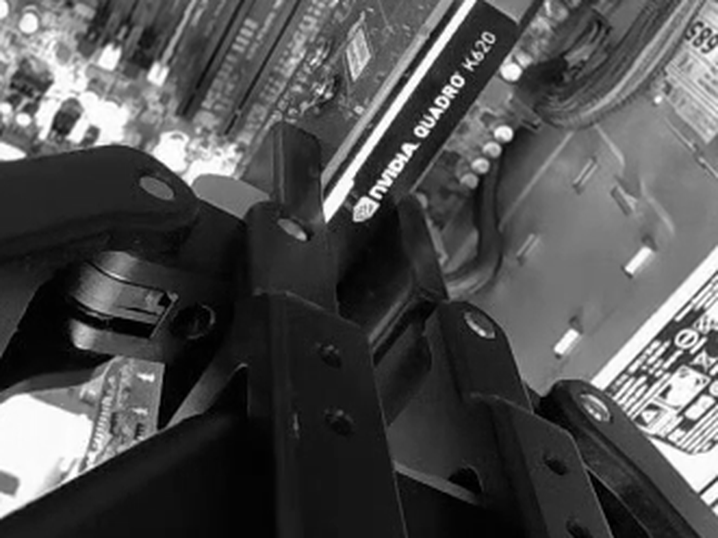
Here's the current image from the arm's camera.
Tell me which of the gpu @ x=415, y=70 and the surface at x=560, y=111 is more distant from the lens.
The surface at x=560, y=111.
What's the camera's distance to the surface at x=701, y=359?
28.2 centimeters.
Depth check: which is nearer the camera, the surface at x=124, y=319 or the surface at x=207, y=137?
The surface at x=124, y=319.
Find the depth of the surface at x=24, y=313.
10.2 centimeters.
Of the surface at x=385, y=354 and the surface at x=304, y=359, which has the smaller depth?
The surface at x=304, y=359.
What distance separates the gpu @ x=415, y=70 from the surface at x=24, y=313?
6.5 centimeters.
